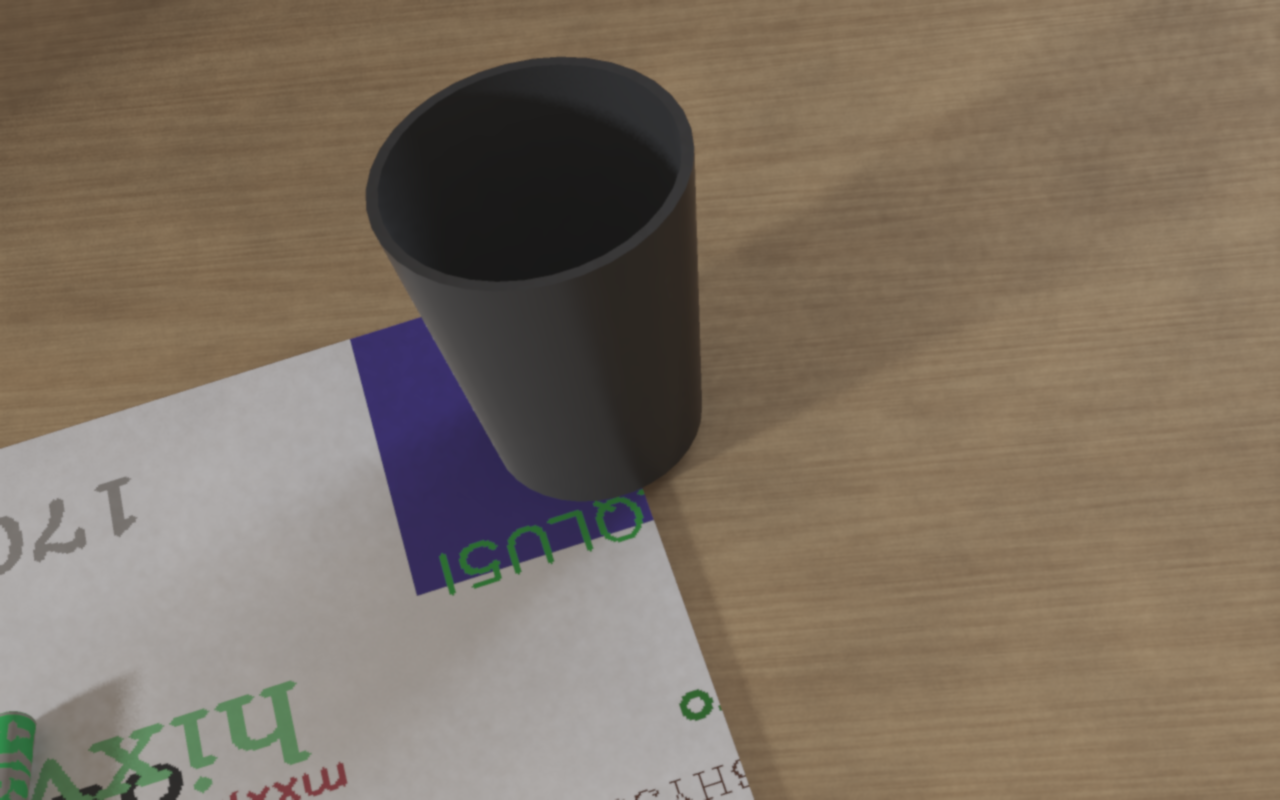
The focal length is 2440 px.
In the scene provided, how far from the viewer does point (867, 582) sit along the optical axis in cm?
60.4

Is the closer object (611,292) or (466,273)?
(611,292)

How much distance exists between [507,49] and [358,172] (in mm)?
65

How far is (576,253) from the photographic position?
645 millimetres

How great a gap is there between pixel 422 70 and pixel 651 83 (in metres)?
0.183

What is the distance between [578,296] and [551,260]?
8.6 centimetres

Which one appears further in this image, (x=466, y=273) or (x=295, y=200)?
(x=295, y=200)

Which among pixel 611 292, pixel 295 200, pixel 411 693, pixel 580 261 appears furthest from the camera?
pixel 295 200

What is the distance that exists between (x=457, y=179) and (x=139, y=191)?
168 millimetres

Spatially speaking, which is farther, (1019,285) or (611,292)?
(1019,285)

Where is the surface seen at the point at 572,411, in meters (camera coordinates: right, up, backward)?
(-0.017, -0.003, -0.598)

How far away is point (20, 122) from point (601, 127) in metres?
0.251

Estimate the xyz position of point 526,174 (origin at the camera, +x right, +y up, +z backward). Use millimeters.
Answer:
(-29, 58, -627)

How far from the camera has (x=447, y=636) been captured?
0.612 meters

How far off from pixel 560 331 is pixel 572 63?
76 millimetres

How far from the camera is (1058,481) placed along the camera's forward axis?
61.5cm

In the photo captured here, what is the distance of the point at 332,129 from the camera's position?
2.464 ft

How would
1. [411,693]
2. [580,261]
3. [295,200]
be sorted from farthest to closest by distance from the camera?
1. [295,200]
2. [580,261]
3. [411,693]

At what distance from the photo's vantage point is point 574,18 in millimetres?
767

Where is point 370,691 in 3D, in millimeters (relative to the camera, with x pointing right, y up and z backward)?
(-67, -72, -604)

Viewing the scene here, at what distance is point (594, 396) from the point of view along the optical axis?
59.4cm

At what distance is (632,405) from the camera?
1.979 ft

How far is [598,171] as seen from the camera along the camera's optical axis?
0.625 metres
